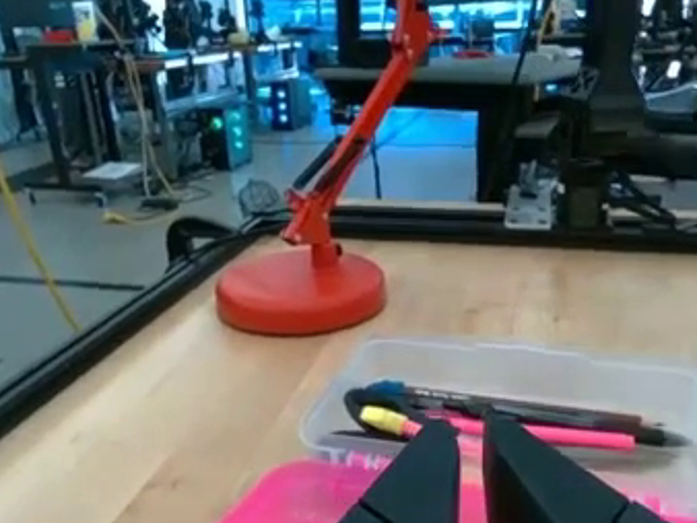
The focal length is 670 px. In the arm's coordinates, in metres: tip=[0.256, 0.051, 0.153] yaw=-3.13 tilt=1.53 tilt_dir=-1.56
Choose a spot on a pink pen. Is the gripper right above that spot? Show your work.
Pink pen: at (574, 433)
Going straight down, the gripper lands: below the picture
Error right in the picture ≈ 0.088 m
Error up in the picture ≈ 0.243 m
Picture right, in the arm's axes = (cos(yaw), sin(yaw)) = (cos(-3.13), sin(-3.13)) = (-1.000, -0.012)
Picture up, in the arm's axes = (-sin(yaw), cos(yaw)) = (0.012, -1.000)
Move = error right · picture right + error up · picture up = 0.088 · (-1.000, -0.012) + 0.243 · (0.012, -1.000) = (-0.085, -0.244) m
Goal = tip + move = (0.256, 0.051) + (-0.085, -0.244) = (0.171, -0.193) m
Length of the move = √((-0.085)² + (-0.244)²) = 0.258 m
Lined up (within 0.02 m)? 0.258 ≥ 0.02, so no
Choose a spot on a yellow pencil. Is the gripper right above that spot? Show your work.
Yellow pencil: at (394, 423)
Going straight down, the gripper lands: below the picture
Error right in the picture ≈ -0.017 m
Error up in the picture ≈ 0.233 m
Picture right, in the arm's axes = (cos(yaw), sin(yaw)) = (cos(-3.13), sin(-3.13)) = (-1.000, -0.012)
Picture up, in the arm's axes = (-sin(yaw), cos(yaw)) = (0.012, -1.000)
Move = error right · picture right + error up · picture up = -0.017 · (-1.000, -0.012) + 0.233 · (0.012, -1.000) = (0.020, -0.233) m
Goal = tip + move = (0.256, 0.051) + (0.020, -0.233) = (0.276, -0.182) m
Length of the move = √(0.020² + (-0.233)²) = 0.234 m
Lined up (within 0.02 m)? 0.234 ≥ 0.02, so no
